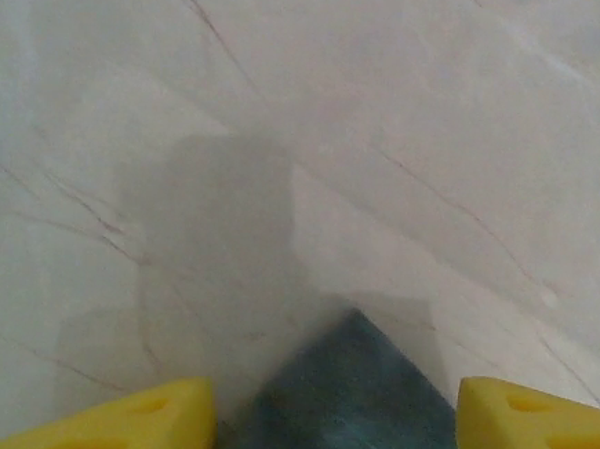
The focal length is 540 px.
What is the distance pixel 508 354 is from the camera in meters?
0.107

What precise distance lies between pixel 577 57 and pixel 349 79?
0.049 metres

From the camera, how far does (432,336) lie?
4.11 inches

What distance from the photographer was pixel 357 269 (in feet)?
0.333

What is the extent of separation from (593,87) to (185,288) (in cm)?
9.1

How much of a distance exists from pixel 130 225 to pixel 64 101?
0.024 metres

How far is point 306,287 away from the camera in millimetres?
100

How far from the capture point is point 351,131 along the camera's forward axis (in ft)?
0.328

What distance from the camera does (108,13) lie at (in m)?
0.093

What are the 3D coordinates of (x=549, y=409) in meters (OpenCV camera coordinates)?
(0.035, 0.026, 0.075)

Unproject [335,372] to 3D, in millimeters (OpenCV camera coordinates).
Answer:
(7, 27, 99)

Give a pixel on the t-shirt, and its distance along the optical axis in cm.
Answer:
(340, 448), 9.8 cm

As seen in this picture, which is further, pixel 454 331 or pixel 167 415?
pixel 454 331

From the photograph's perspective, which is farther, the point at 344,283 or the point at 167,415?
the point at 344,283

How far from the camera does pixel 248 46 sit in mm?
96

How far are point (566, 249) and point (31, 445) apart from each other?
0.099 meters

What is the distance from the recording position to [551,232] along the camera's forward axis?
107mm
